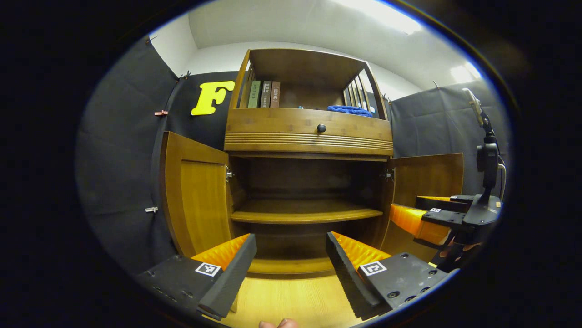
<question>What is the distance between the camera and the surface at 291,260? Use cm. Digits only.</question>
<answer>55.7</answer>
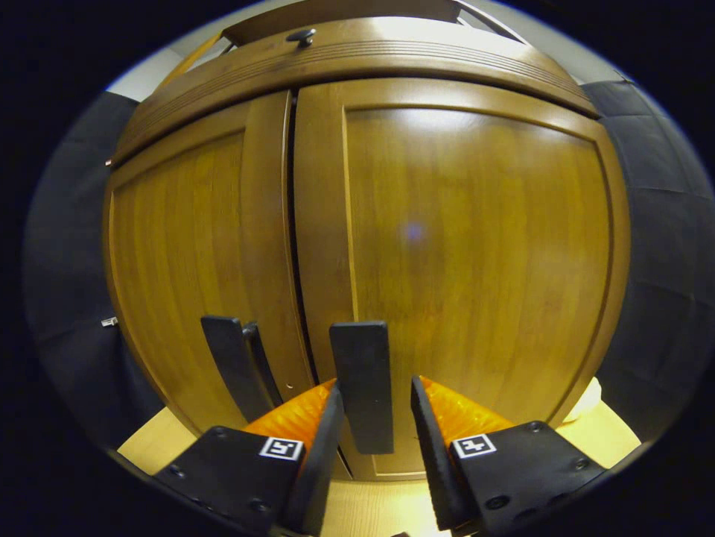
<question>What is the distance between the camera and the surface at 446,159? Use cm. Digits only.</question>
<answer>12.5</answer>
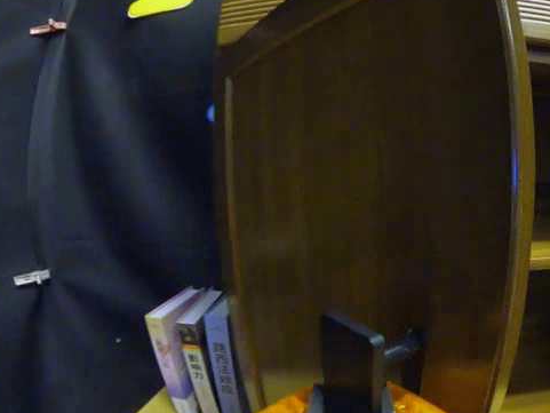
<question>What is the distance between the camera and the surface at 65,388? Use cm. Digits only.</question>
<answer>81.6</answer>
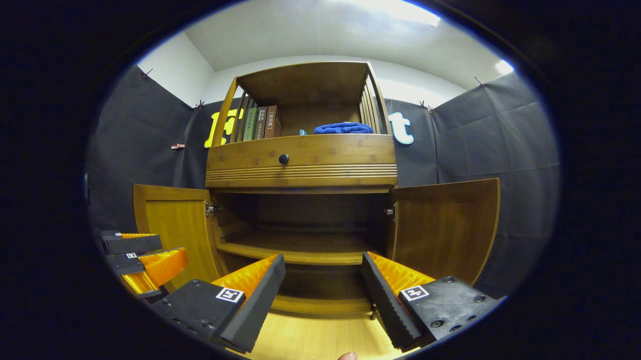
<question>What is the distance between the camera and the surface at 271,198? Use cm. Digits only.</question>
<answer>75.7</answer>
